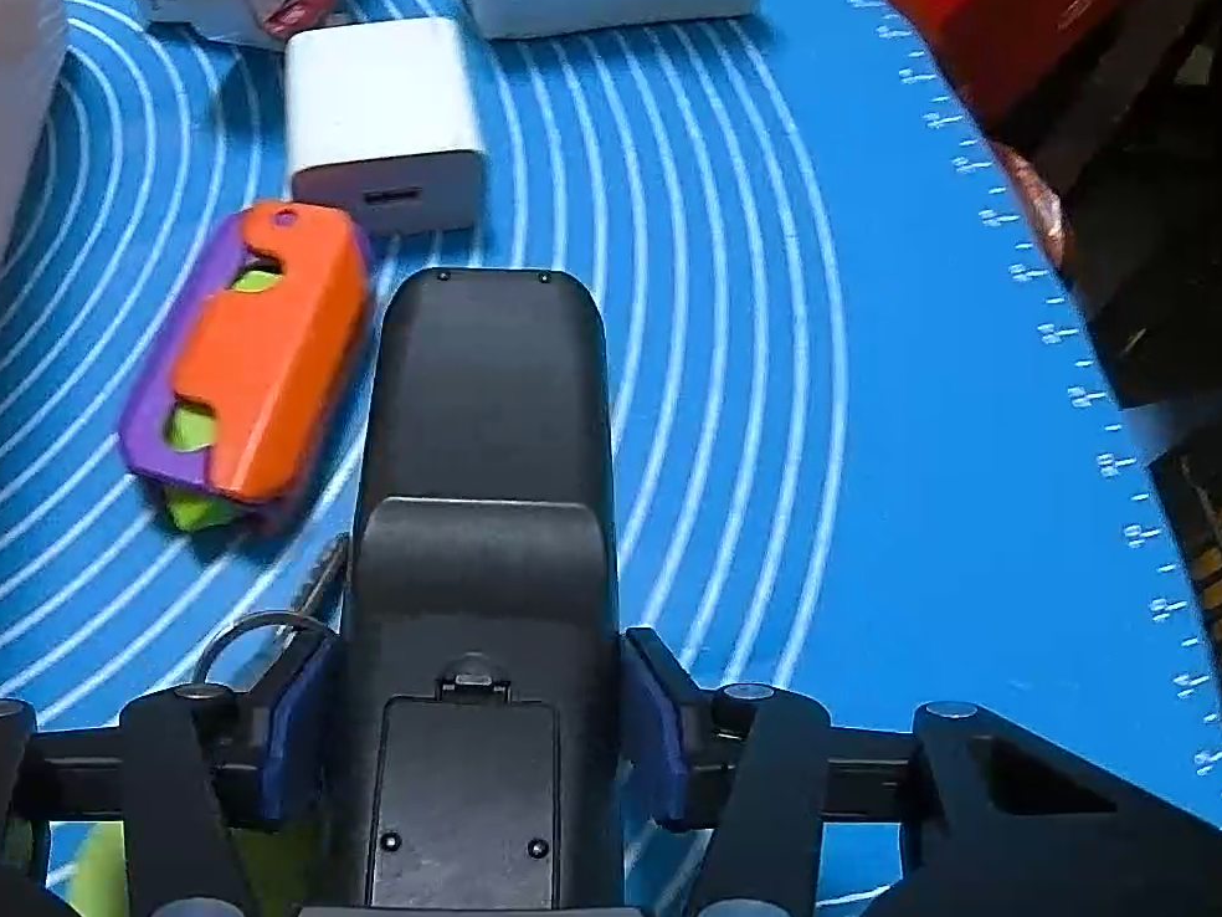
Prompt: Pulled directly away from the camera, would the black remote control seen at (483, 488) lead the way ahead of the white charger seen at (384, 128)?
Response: No

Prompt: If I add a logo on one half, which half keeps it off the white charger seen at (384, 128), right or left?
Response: Right

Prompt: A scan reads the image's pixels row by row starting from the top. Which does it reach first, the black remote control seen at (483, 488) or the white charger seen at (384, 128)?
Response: The white charger

